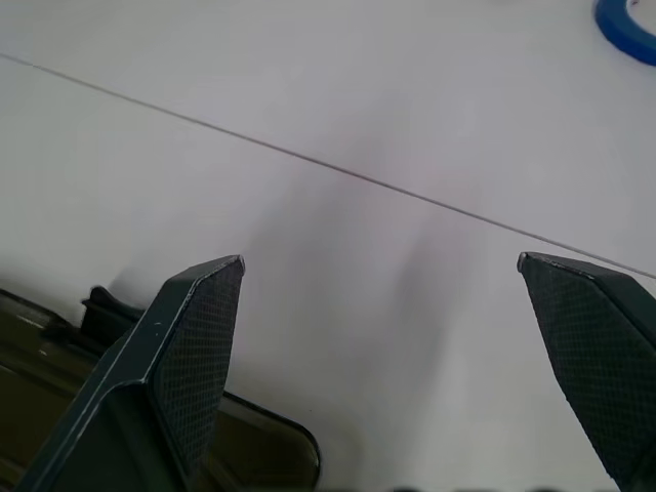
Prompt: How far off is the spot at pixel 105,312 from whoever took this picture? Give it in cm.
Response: Measured from the camera, the spot at pixel 105,312 is 16.9 centimetres away.

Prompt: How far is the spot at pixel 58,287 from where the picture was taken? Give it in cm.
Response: From the viewpoint of this photo, the spot at pixel 58,287 is 17.9 centimetres away.

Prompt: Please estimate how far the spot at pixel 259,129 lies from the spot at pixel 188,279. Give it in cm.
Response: Taking depth into account, the spot at pixel 259,129 and the spot at pixel 188,279 are 18.0 centimetres apart.

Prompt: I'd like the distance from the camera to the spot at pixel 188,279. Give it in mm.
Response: The camera is separated from the spot at pixel 188,279 by 78 millimetres.

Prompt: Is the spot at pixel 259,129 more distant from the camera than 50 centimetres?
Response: nope

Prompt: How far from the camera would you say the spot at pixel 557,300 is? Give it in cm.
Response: From where the picture was taken, the spot at pixel 557,300 is about 8.5 centimetres away.

